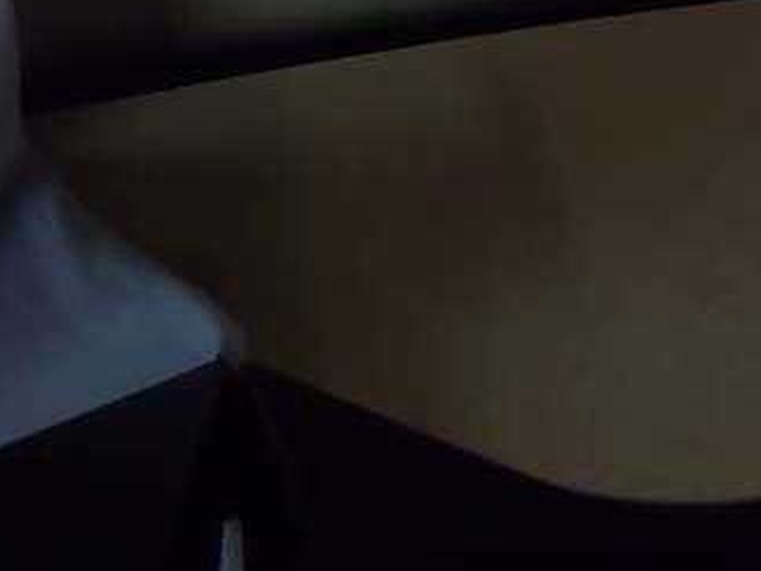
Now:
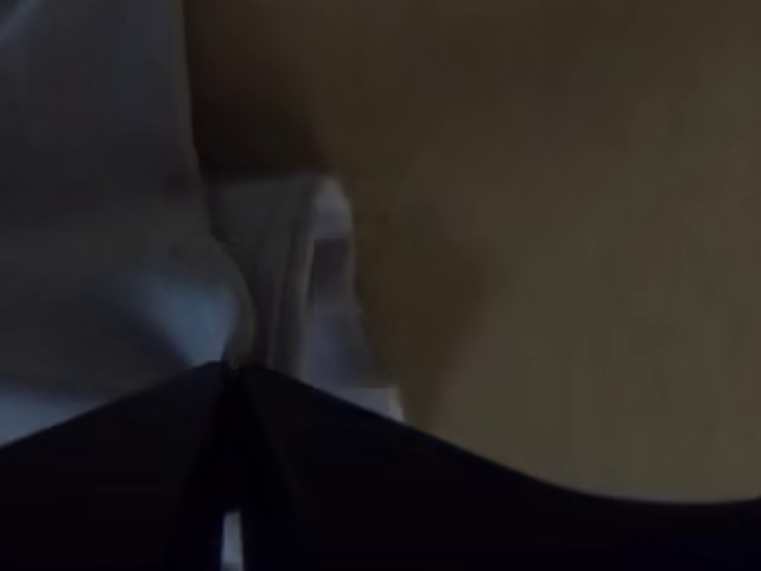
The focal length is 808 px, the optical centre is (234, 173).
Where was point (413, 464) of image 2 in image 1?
on the gripper
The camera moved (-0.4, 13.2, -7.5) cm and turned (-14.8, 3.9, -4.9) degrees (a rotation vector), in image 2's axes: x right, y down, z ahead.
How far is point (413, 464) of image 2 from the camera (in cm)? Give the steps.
Same point in image 1: it moves with the camera, so can't triangulate
Estimated depth ≈ 6.5 cm
